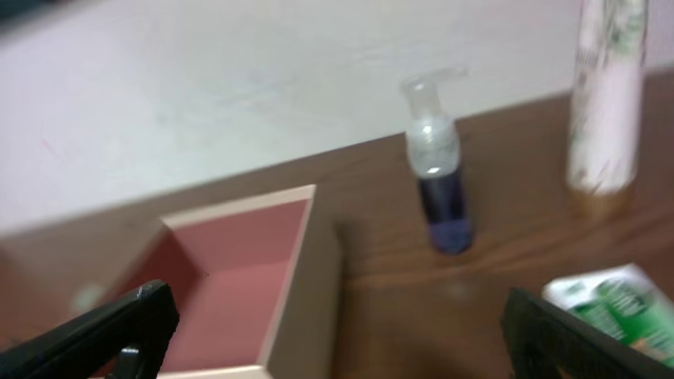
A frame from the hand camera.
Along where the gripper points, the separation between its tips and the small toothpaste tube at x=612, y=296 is 0.100 m.
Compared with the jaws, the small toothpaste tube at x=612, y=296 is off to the right.
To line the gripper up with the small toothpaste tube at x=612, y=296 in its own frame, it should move 0.180 m right and 0.084 m down.
